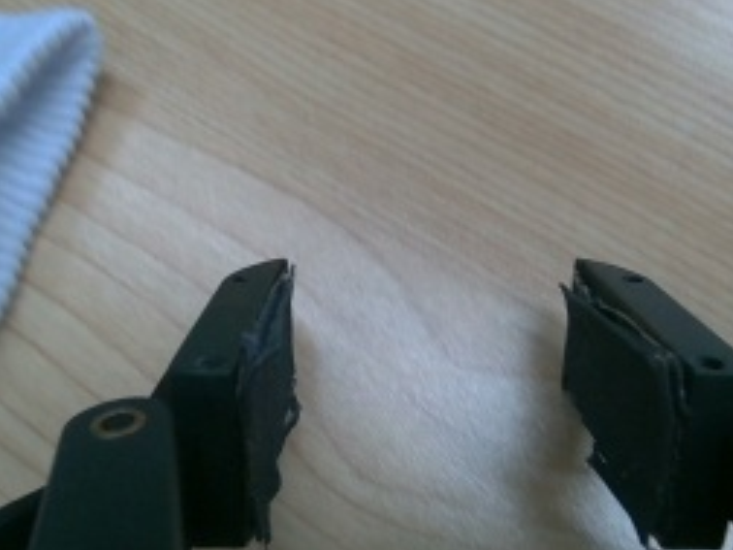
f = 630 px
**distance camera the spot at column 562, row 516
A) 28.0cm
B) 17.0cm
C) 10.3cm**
C)

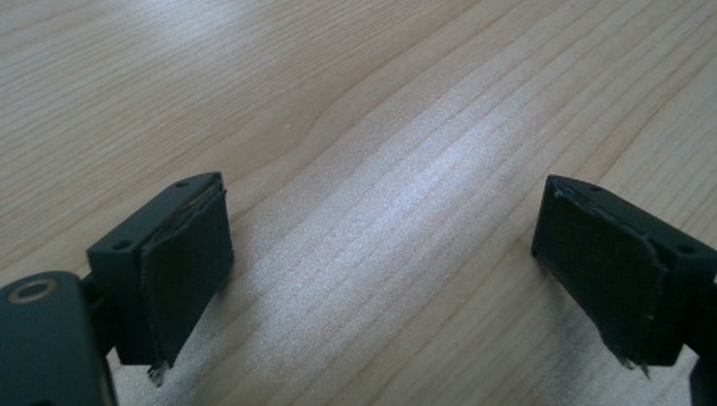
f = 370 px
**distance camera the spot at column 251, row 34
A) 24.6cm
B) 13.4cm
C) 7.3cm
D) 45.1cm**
B)

